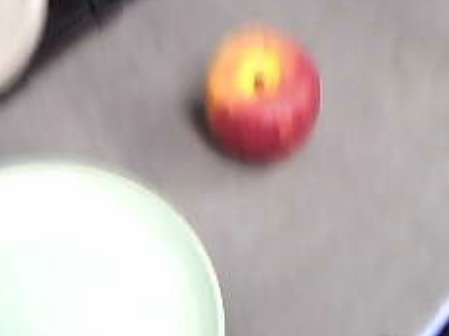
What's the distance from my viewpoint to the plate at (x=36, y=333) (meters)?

0.497 m

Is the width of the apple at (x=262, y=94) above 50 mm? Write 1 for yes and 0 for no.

1

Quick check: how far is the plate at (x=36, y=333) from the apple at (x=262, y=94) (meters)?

0.191 m

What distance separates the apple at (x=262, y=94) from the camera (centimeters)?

52.6 cm

